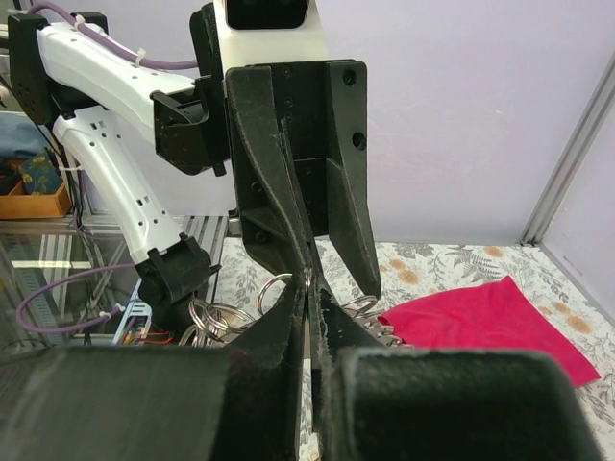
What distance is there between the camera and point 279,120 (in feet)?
0.610

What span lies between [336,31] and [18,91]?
471mm

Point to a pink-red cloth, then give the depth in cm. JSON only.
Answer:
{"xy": [481, 322], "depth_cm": 61.7}

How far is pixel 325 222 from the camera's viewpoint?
8.66 inches

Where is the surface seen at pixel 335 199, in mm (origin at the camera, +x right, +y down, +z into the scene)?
(13, -19, 197)

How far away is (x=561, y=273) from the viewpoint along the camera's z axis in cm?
77.8

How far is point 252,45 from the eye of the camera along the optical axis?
0.613 ft

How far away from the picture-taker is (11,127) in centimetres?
85.3

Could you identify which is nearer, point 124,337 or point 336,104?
point 336,104

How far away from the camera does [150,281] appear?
47.8cm

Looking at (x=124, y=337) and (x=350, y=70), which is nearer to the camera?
(x=350, y=70)

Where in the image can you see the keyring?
[307,279]

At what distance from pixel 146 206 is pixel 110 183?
0.047 m

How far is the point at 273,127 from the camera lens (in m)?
0.178

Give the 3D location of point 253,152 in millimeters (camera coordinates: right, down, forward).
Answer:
(-27, -38, 174)

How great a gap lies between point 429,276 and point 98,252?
63.1cm

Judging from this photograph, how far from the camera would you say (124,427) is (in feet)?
0.098

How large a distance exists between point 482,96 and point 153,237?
0.640m

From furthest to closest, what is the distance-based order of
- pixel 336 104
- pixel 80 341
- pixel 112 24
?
pixel 112 24 > pixel 80 341 > pixel 336 104
